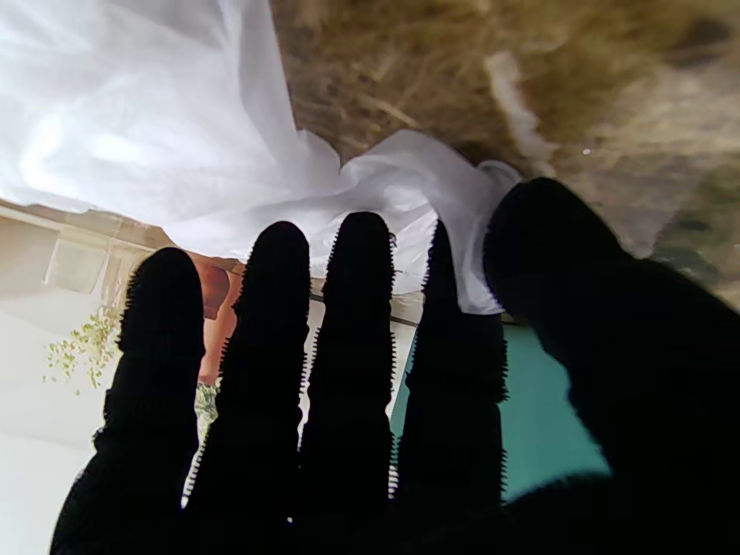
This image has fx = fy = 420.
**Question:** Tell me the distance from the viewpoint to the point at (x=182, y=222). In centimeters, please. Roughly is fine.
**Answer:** 13 centimeters

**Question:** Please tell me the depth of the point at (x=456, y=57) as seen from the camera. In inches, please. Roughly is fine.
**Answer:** 3 inches

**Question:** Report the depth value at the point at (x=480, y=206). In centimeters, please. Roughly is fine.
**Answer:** 8 centimeters

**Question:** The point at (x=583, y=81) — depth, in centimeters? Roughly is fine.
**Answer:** 7 centimeters

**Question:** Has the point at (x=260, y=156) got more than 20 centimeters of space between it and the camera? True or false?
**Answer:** false

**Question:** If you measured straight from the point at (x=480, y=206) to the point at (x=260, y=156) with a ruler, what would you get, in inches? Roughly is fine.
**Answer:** 2 inches

